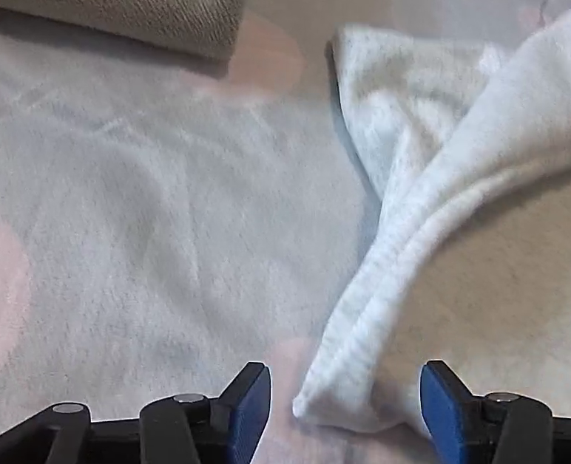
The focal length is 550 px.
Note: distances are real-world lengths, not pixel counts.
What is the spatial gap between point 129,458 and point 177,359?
0.344ft

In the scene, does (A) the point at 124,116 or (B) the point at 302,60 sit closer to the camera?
(A) the point at 124,116

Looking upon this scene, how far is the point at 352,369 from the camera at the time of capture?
0.537 ft

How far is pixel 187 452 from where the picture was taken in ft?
0.272

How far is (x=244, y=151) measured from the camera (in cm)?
24.9

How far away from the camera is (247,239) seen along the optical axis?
0.752ft

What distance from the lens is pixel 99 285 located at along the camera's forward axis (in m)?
0.200

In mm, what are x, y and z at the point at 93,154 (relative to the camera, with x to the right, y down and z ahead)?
(-83, -33, 225)

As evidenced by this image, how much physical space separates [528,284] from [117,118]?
0.198 meters

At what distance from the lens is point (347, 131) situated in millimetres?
273

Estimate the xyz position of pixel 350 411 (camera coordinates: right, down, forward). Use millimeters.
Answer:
(21, 59, 175)

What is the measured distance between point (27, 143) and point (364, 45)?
170mm

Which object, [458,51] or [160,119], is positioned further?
[458,51]

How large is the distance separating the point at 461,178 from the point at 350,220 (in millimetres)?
55

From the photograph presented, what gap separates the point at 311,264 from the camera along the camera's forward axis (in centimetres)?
23.2

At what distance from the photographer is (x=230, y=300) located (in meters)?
0.214

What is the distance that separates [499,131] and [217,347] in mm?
154

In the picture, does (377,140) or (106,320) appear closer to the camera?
(106,320)

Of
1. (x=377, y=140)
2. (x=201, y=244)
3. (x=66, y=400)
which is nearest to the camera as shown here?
(x=66, y=400)

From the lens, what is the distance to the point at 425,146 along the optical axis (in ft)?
0.827

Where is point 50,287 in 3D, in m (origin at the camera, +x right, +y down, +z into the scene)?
(-0.089, 0.020, 0.194)

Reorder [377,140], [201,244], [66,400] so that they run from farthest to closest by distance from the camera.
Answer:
1. [377,140]
2. [201,244]
3. [66,400]

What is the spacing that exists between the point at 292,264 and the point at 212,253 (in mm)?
34
